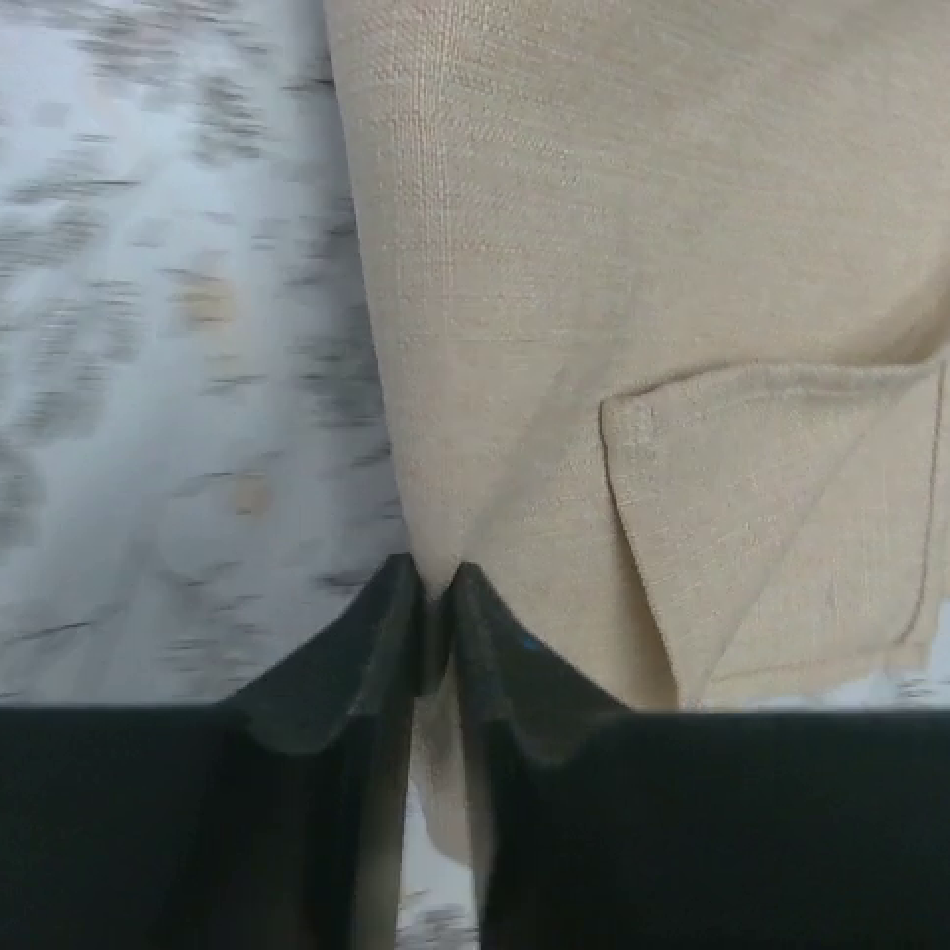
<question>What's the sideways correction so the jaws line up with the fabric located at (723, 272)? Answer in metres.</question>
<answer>right 0.070m</answer>
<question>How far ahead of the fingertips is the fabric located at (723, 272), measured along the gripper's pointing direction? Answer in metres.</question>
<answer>0.080m</answer>
